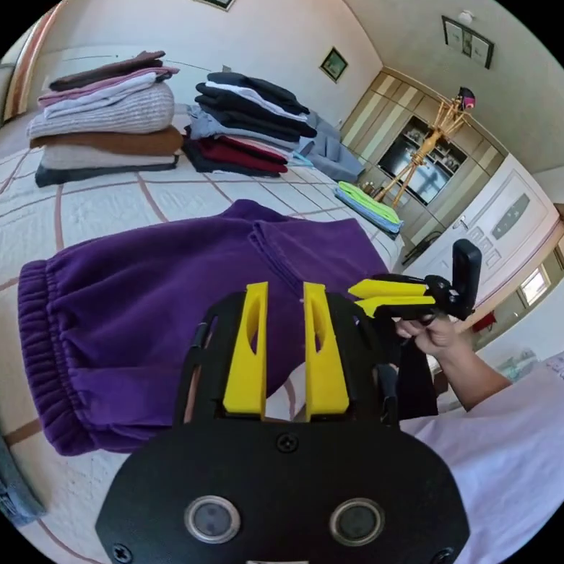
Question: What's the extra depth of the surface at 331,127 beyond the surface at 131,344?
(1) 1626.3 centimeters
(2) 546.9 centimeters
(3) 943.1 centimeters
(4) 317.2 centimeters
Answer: 4

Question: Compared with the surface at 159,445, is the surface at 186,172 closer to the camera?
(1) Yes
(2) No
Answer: 2

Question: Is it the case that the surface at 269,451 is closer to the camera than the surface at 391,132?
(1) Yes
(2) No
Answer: 1

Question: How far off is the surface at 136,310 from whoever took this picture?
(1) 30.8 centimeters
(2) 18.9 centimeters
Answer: 2

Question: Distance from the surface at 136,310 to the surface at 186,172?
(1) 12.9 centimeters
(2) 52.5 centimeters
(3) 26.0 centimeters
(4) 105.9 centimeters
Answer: 2

